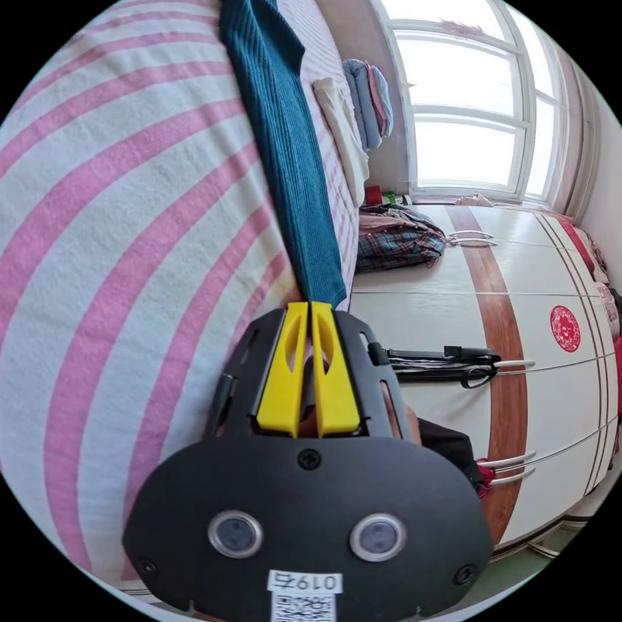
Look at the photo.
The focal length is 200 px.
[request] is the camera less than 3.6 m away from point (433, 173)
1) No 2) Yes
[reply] 2) Yes
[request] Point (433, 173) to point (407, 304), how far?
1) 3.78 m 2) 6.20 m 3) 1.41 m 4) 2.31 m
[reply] 4) 2.31 m
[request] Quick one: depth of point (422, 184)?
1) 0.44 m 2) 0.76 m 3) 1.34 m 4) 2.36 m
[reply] 4) 2.36 m
